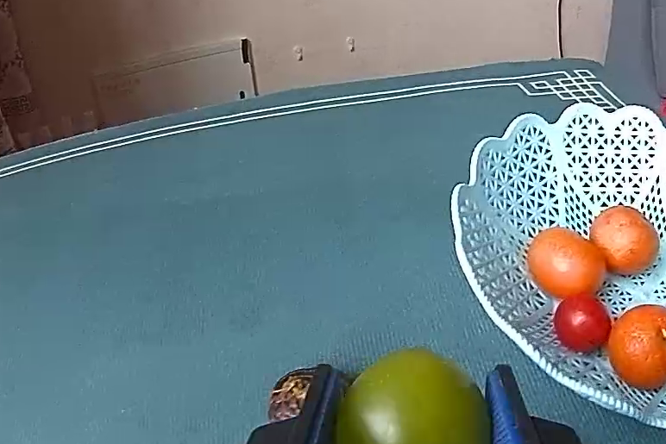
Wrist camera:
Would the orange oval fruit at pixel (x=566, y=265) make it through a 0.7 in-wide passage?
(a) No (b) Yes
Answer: a
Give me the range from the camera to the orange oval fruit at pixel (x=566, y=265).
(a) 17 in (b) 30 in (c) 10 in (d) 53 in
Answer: c
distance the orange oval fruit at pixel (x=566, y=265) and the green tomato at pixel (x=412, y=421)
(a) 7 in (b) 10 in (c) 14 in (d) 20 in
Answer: a
